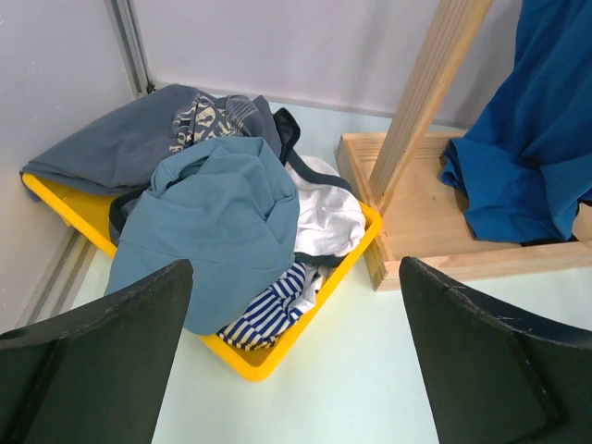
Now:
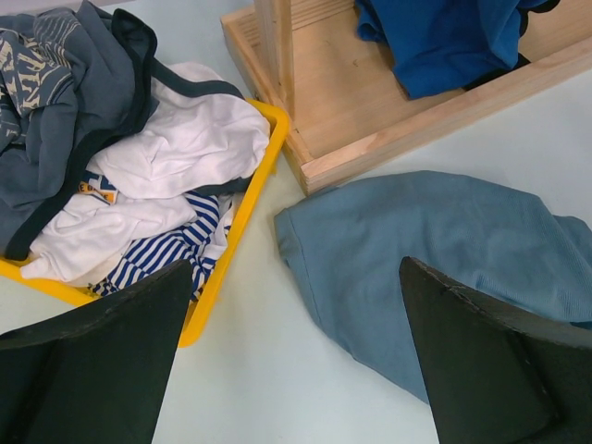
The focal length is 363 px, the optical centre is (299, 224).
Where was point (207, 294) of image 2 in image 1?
[285, 341]
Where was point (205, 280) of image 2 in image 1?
[288, 327]
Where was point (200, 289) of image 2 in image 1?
[280, 335]
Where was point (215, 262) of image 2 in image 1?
[302, 314]
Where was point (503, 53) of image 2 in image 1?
[562, 226]
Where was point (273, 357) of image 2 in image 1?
[315, 424]
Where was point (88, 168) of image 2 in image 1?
hidden
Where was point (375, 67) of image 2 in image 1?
[449, 205]
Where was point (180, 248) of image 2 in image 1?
[270, 295]
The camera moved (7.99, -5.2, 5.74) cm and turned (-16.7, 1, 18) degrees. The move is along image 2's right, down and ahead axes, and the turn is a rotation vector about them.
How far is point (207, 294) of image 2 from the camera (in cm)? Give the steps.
Same point in image 1: (285, 341)
Lens distortion: small
Without the rotation = (285, 341) rotated by (16.7, -1, -18) degrees = (299, 233)
Disparity in x = 299 − 207 = 92 px
Pixels from centre = 299 − 299 = 0 px
Depth = (focal length × move right − pixels from centre × move ahead) / disparity = (363 × 7.99 − 0 × 5.74) / 92 = (2900.37 − 0) / 92 = 2900.37 / 92 = 31.5 cm
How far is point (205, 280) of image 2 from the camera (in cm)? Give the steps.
Same point in image 1: (288, 327)
Lens distortion: small
Without the rotation = (288, 327) rotated by (16.7, -1, -18) degrees = (297, 220)
Disparity in x = 297 − 205 = 92 px
Pixels from centre = 297 − 299 = -2 px
Depth = (focal length × move right − pixels from centre × move ahead) / disparity = (363 × 7.99 − (-2) × 5.74) / 92 = (2900.37 − (-11.48)) / 92 = 2911.85 / 92 = 31.7 cm
